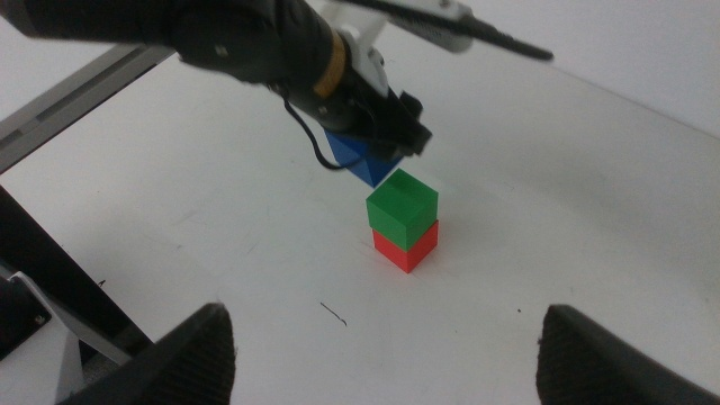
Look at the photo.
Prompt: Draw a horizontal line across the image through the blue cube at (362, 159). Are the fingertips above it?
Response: no

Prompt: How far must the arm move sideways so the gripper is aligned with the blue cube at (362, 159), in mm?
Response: left 4 millimetres

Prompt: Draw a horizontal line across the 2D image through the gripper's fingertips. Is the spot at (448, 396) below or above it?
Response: below

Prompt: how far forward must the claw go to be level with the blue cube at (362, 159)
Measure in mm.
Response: 295 millimetres

